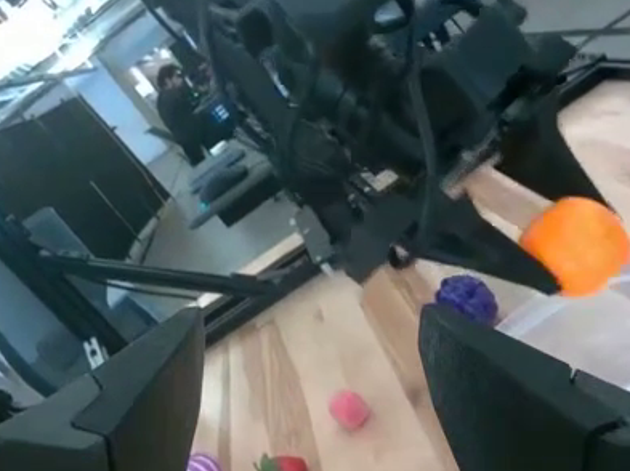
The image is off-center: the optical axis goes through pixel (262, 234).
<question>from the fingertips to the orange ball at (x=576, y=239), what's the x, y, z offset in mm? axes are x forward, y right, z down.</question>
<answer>(154, 149, -16)</answer>
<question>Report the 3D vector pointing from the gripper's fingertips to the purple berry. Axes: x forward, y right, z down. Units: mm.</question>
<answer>(312, 152, 29)</answer>
